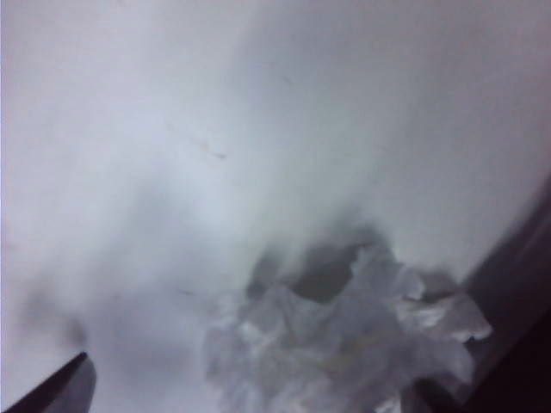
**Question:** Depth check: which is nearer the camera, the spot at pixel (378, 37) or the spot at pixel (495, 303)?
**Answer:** the spot at pixel (378, 37)

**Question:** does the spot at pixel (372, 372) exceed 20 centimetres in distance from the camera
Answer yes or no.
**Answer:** no

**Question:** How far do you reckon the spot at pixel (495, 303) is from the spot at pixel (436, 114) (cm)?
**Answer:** 6.4 centimetres

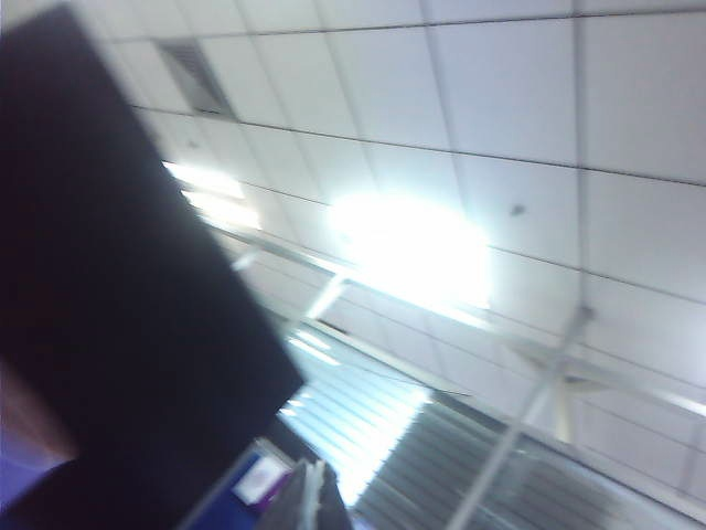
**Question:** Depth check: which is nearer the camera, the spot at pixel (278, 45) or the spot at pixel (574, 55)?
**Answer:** the spot at pixel (574, 55)

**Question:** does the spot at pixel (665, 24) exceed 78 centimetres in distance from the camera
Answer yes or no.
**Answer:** yes

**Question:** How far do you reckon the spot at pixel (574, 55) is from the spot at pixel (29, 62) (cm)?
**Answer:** 157.0 centimetres

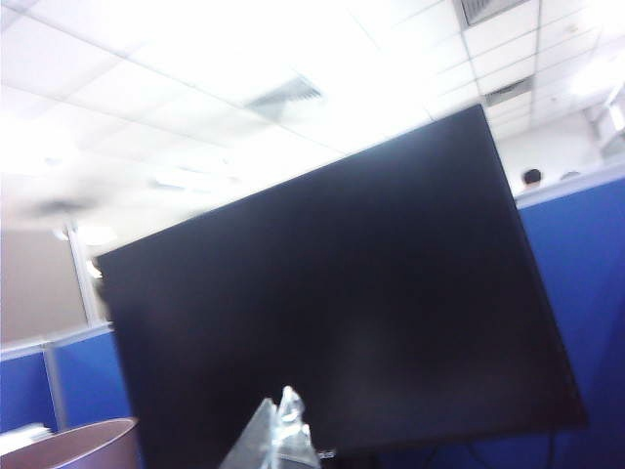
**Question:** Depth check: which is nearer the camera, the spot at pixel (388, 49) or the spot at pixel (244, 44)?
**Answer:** the spot at pixel (244, 44)

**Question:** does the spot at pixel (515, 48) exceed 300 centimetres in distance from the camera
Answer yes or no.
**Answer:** yes

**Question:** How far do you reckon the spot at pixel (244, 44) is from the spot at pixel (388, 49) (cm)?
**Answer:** 117.7 centimetres

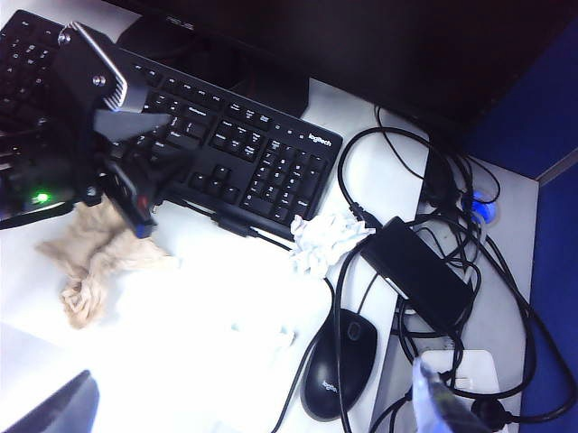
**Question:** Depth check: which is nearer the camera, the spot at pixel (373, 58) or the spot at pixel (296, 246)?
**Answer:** the spot at pixel (373, 58)

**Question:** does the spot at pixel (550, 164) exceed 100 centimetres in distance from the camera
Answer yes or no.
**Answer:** no

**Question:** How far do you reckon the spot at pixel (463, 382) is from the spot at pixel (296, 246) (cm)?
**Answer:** 24.5 centimetres

